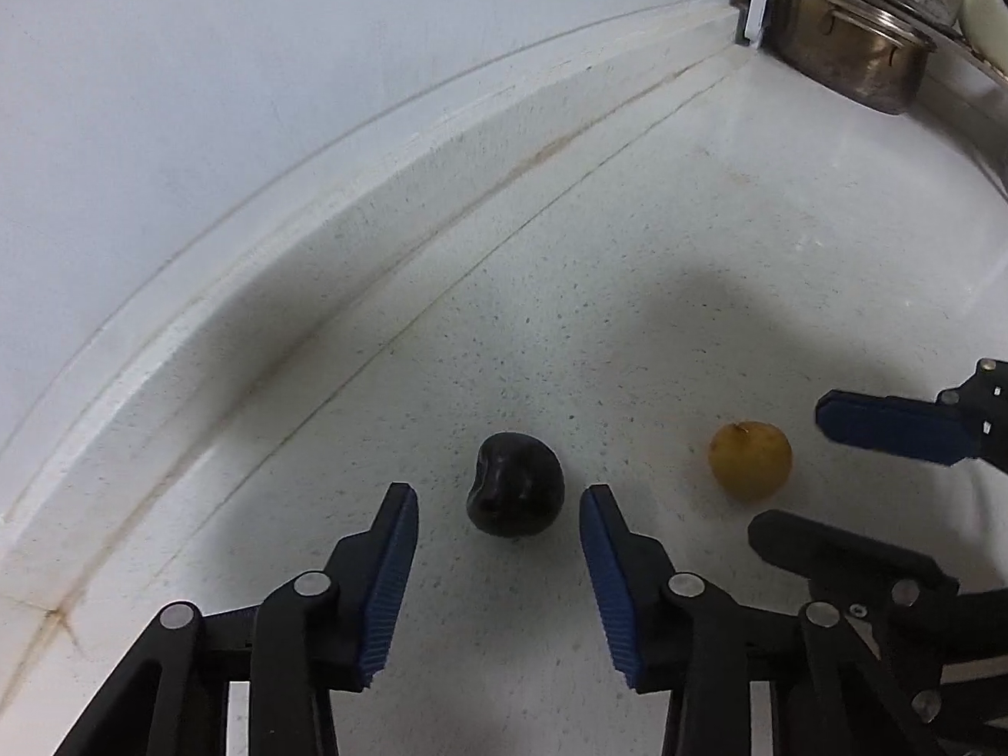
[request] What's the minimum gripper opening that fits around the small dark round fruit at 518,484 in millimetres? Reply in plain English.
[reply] The real-world width of the small dark round fruit at 518,484 is close to 26 mm.
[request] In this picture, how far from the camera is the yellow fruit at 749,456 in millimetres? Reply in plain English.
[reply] Relative to the camera, the yellow fruit at 749,456 sits at a depth of 126 mm.
